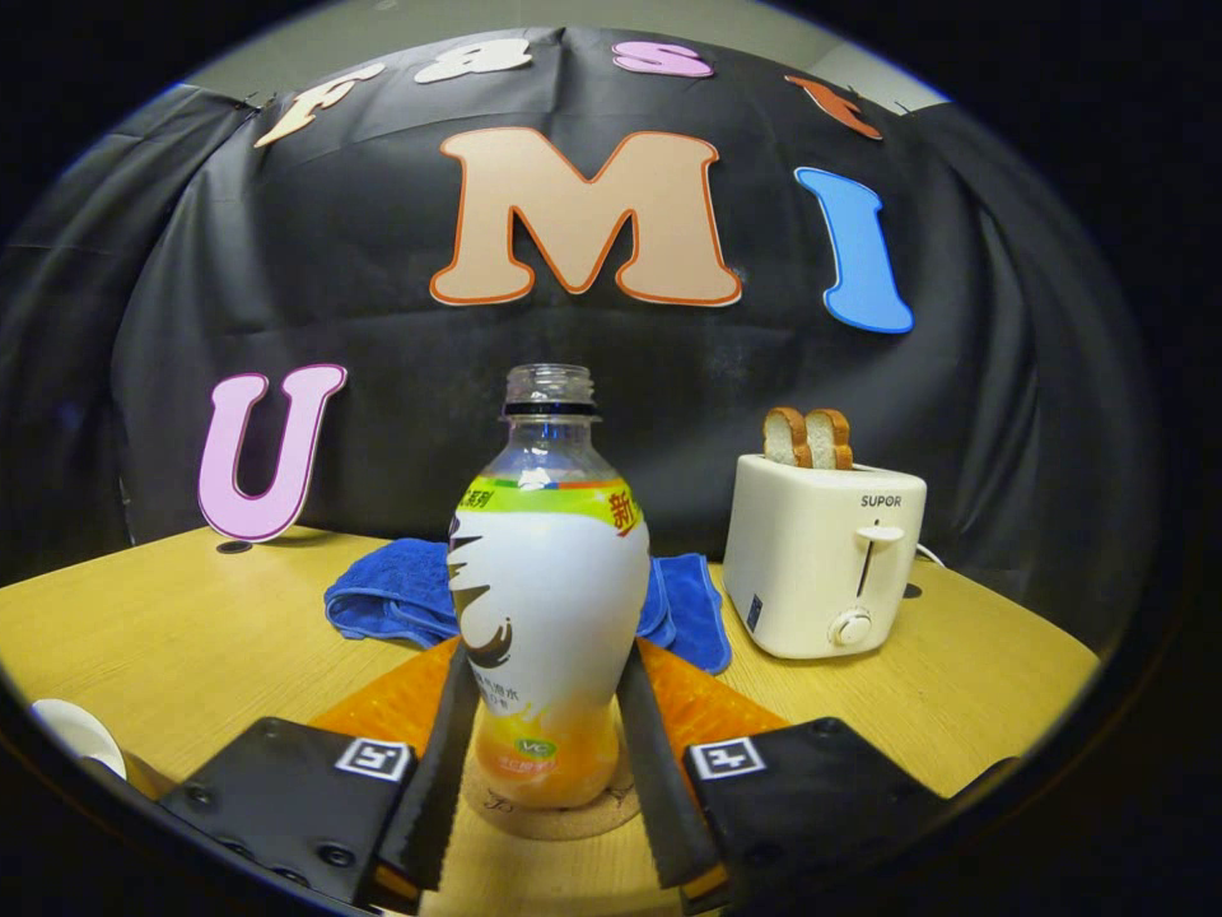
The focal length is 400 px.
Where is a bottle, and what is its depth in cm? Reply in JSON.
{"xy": [547, 530], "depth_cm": 9.6}
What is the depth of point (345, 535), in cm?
56.5
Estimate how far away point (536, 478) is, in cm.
10.5
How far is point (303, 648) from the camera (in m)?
0.259
